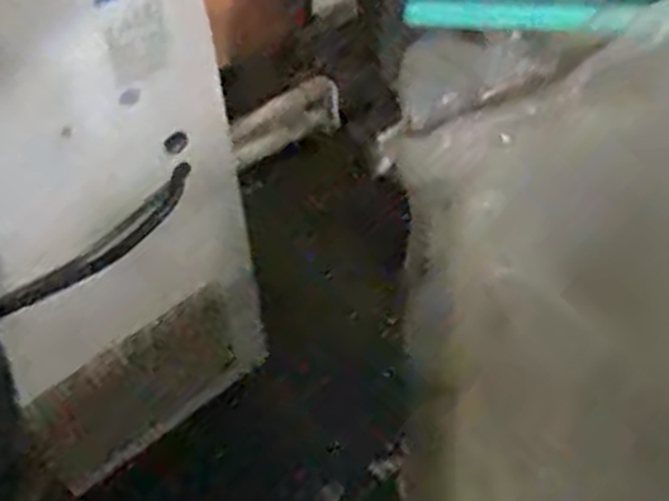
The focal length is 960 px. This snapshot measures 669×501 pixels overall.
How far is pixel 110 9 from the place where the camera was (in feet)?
2.698

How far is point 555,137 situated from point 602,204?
0.207 ft

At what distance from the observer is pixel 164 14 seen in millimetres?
861

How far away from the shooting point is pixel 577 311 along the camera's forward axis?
75.3 cm

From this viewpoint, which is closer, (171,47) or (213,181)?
(171,47)

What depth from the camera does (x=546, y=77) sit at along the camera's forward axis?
446 millimetres

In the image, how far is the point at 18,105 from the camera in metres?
0.817

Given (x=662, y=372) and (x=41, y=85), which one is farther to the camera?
(x=41, y=85)

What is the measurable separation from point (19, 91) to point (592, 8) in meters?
0.529

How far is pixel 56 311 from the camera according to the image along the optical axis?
96.0 centimetres

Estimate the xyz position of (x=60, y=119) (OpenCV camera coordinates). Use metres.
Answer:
(-0.228, -0.112, 0.851)

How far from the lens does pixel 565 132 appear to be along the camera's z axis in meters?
0.709

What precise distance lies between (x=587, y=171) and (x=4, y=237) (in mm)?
493

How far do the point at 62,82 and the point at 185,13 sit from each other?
12.5 cm

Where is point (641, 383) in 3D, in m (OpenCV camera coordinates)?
(0.243, 0.107, 0.744)

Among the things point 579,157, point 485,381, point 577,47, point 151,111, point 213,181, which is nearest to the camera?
point 577,47

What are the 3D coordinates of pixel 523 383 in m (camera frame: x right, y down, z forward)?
(0.158, 0.111, 0.792)

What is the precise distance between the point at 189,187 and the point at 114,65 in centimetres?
17.7

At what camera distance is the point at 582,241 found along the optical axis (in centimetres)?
73.6

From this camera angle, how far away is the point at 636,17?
0.422 meters

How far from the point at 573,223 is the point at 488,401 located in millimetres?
174

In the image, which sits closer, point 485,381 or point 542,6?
point 542,6

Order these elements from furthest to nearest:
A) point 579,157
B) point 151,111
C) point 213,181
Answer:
point 213,181 → point 151,111 → point 579,157
